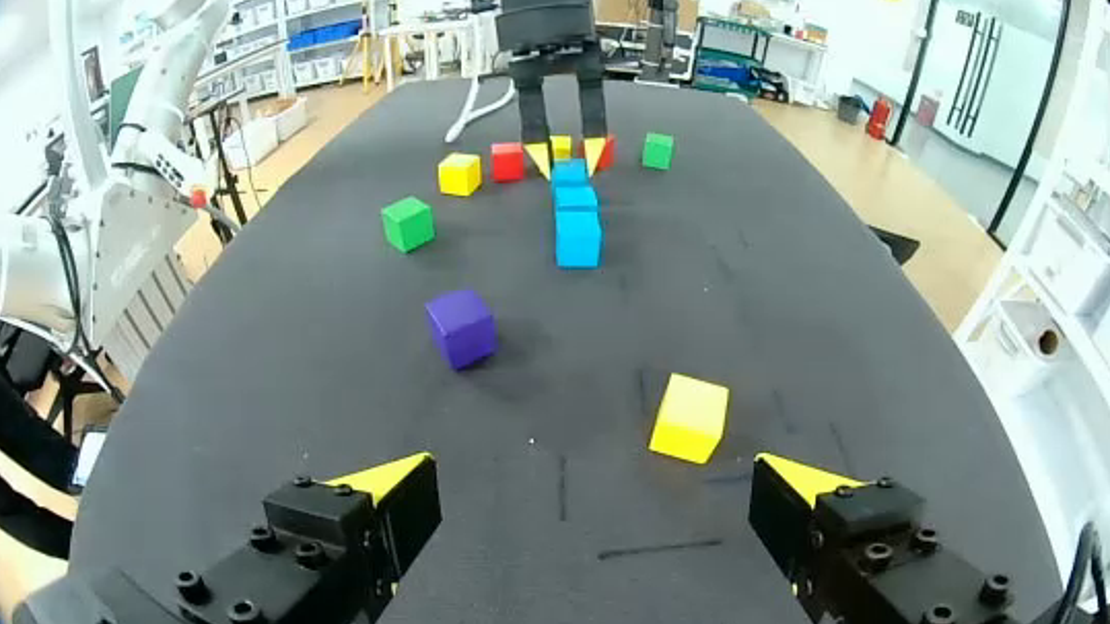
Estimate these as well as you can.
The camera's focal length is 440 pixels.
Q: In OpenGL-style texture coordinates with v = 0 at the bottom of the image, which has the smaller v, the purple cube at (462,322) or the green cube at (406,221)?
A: The purple cube
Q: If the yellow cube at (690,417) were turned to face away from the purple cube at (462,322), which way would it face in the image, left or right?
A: Right
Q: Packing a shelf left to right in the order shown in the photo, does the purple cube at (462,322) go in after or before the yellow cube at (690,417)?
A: Before
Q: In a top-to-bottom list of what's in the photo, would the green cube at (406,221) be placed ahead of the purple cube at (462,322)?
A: Yes
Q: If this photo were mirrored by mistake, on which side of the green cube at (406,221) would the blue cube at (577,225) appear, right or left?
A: Left
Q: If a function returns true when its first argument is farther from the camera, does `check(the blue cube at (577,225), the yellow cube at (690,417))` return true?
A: Yes
